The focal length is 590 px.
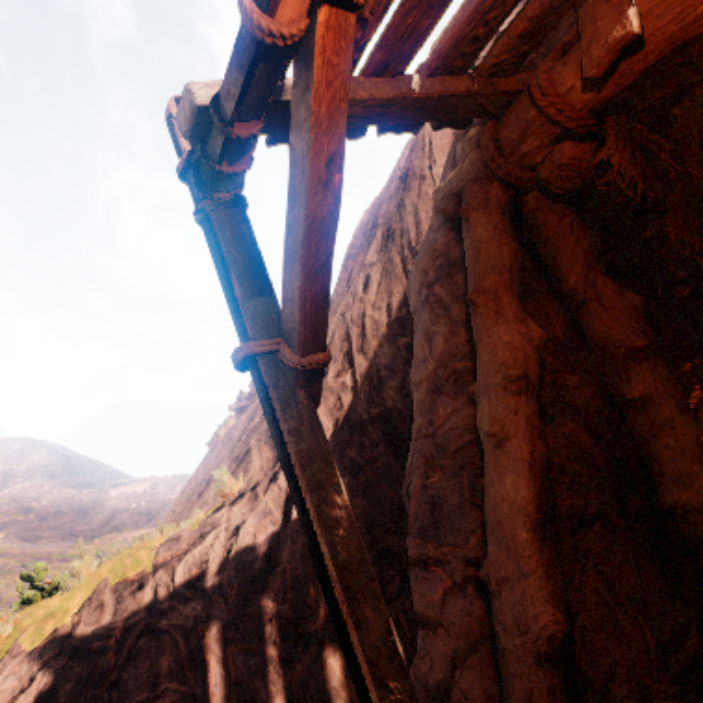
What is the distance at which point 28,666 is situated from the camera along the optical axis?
15.9 ft

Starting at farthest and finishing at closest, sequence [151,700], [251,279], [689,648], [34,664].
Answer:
[34,664] → [151,700] → [689,648] → [251,279]

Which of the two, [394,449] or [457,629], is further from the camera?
[394,449]

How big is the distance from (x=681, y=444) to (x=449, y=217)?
231cm

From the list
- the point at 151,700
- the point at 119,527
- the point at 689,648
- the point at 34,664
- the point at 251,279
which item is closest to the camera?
the point at 251,279

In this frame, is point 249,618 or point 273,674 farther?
point 249,618

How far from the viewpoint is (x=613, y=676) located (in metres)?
3.64

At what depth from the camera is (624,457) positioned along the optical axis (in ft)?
14.5

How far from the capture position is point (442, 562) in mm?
4001

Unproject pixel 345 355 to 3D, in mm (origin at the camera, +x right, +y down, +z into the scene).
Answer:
(-107, 46, 7223)

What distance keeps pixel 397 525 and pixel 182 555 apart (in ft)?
6.80

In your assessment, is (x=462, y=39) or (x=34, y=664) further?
(x=34, y=664)

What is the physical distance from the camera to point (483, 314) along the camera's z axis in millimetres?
4164

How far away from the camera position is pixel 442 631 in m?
3.88

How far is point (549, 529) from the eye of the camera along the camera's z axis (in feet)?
12.0

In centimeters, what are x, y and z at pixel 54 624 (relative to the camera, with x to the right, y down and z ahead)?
(-278, 255, 524)

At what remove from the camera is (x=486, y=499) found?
12.3 feet

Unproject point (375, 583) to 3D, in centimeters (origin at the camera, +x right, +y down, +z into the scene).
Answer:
(11, 125, 323)

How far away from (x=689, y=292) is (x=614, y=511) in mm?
2452

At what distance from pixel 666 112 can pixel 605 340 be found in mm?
2147

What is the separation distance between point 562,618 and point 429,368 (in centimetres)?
204

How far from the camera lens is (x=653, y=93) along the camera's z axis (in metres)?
4.55

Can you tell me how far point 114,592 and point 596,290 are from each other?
4849 mm
